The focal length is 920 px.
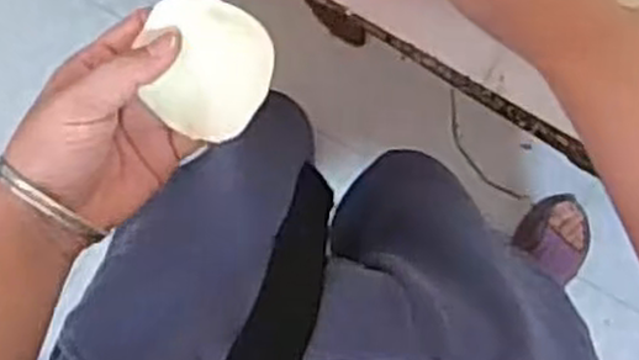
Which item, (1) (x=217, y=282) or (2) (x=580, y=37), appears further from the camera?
(1) (x=217, y=282)

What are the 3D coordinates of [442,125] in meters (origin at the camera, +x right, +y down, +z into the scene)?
(0.189, -0.085, 1.411)

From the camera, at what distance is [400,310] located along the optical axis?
0.484 m

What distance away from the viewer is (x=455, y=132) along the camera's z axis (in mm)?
1397

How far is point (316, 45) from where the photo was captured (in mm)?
1419

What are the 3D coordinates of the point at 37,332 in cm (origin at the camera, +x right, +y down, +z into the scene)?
(-12.9, 7.0, 44.0)

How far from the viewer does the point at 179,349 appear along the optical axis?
470 millimetres

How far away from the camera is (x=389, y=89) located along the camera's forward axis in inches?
56.65

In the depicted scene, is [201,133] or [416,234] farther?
[416,234]

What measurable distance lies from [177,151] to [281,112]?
0.820 ft

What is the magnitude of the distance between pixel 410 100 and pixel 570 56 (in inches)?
40.37

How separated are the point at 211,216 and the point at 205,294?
4.25 inches

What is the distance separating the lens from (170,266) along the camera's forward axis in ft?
1.871

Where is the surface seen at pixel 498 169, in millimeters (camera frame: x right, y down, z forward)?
(277, -16, 1408)

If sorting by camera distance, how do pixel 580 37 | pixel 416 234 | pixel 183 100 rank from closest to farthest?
pixel 580 37 → pixel 183 100 → pixel 416 234

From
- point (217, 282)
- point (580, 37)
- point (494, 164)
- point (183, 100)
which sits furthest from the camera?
point (494, 164)

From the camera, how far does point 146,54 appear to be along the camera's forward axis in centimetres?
42.9

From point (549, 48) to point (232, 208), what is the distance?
0.255m

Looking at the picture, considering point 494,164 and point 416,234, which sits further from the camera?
point 494,164

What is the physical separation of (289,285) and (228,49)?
5.02 inches

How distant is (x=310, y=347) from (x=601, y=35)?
0.201 meters

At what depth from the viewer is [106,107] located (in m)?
0.425

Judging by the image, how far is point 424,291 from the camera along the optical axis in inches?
20.06
